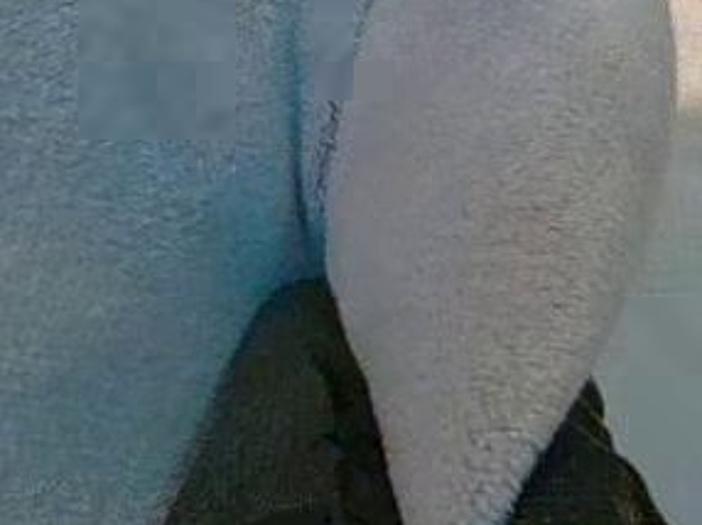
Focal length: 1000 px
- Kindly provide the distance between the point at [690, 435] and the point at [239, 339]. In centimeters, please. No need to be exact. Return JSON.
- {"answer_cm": 24}
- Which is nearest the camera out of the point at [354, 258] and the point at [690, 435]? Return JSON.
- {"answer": "point at [354, 258]"}
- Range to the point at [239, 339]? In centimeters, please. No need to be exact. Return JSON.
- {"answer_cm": 9}
